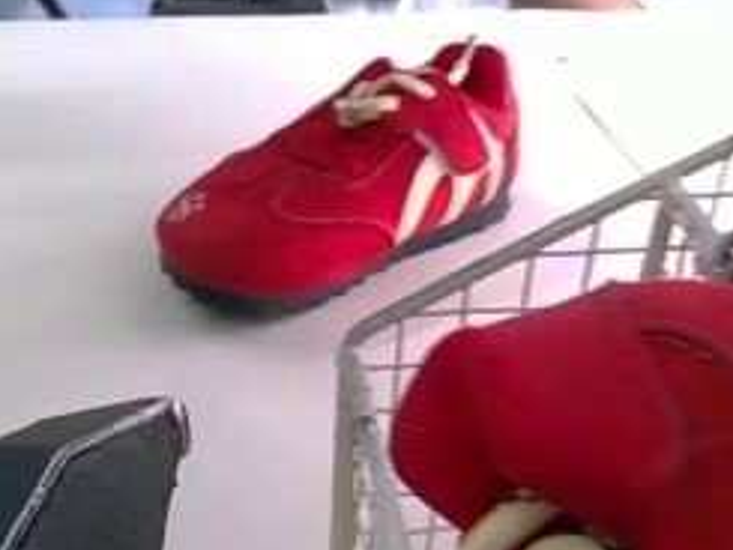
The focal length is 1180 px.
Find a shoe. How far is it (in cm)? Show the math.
Location: (396, 168)
Edge pixels: (312, 113), (382, 265)
Size in the image = √((382 − 312)² + (265 − 113)²) = 167 px
Physical size ≈ 6.1 cm
Depth = focal length × physical size / size in the image = 1180 × 6.1 / 167 = 43.1 cm
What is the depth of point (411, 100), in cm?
43.7
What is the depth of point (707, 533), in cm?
12.1
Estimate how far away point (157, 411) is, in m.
0.098
